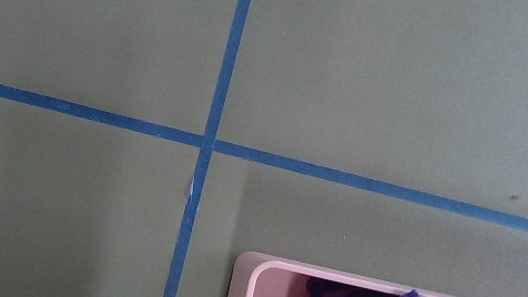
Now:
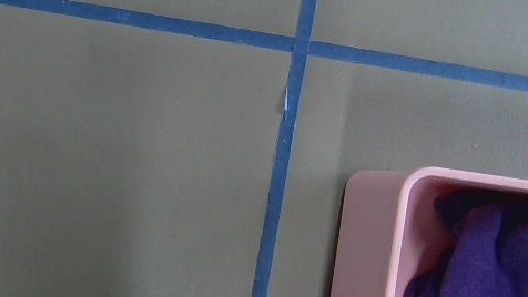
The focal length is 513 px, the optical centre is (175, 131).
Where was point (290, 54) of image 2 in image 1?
[198, 149]
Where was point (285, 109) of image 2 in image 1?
[191, 194]
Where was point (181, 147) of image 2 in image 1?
[101, 219]
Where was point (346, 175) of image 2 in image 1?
[236, 254]
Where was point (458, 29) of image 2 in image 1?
[336, 140]
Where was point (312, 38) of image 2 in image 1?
[217, 137]
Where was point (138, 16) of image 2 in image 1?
[75, 107]
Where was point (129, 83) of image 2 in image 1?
[62, 162]
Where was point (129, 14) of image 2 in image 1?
[68, 105]
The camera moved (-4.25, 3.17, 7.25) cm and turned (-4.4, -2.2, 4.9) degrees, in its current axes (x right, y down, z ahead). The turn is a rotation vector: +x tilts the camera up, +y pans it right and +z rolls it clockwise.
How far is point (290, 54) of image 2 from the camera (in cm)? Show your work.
Match in image 1: (198, 149)
Lens distortion: small
Without the rotation = (198, 149) rotated by (4.4, 2.2, -4.9) degrees = (218, 107)
Shift in x = 218 - 290 = -72 px
Pixels from centre = 218 - 175 = 43 px
Depth = (focal length × move right - pixels from centre × move ahead) / shift = (513 × (-4.25) - 43 × 7.25) / (-72) = (-2180.25 - 311.75) / (-72) = -2492 / (-72) = 34.6 cm
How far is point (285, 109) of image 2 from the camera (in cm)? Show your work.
Match in image 1: (191, 194)
Lens distortion: small
Without the rotation = (191, 194) rotated by (4.4, 2.2, -4.9) degrees = (214, 152)
Shift in x = 214 - 285 = -71 px
Pixels from centre = 214 - 175 = 39 px
Depth = (focal length × move right - pixels from centre × move ahead) / shift = (513 × (-4.25) - 39 × 7.25) / (-71) = (-2180.25 - 282.75) / (-71) = -2463 / (-71) = 34.7 cm
